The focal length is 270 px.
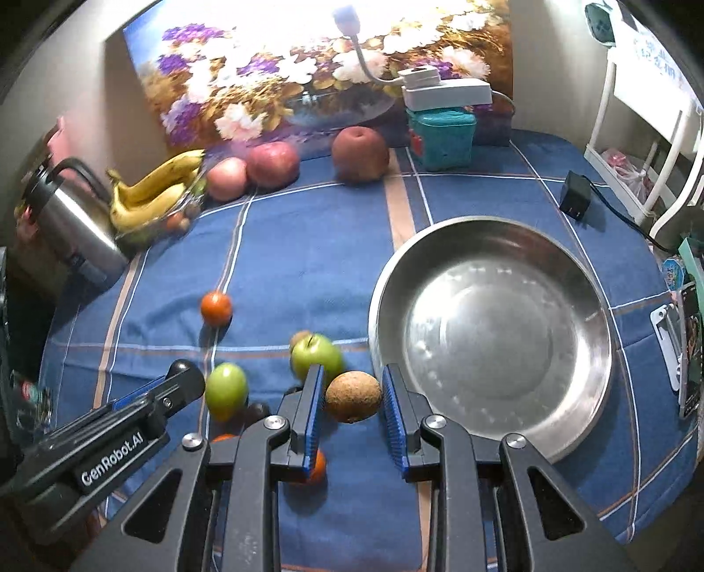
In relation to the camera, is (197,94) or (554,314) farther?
(197,94)

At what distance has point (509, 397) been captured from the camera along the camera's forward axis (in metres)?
0.19

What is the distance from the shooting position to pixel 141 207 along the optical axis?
0.33 metres

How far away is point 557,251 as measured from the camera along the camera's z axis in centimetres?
21.2

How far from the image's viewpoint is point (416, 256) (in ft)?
0.79

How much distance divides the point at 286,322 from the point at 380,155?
0.23 metres

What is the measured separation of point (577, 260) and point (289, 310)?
0.30 m

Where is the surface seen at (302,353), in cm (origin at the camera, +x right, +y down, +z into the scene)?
(-3.5, 3.7, 19.2)

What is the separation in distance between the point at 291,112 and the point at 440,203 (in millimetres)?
260

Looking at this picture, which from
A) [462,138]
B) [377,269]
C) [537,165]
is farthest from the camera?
[537,165]

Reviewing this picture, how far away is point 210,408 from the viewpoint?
197mm

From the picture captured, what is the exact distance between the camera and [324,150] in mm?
381

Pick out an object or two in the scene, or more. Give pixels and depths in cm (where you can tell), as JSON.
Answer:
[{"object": "white rack", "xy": [651, 145]}, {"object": "black adapter", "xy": [574, 194]}, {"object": "brown kiwi", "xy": [353, 398], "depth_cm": 10.0}, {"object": "empty steel bowl", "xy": [572, 282], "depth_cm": 20.5}]

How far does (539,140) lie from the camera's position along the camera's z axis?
1.175 feet

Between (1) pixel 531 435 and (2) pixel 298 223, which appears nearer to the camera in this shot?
(1) pixel 531 435

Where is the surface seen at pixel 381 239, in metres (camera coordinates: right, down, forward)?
(0.033, -0.067, 0.280)

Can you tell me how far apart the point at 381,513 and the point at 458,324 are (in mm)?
176

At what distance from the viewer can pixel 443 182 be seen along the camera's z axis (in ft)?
1.03
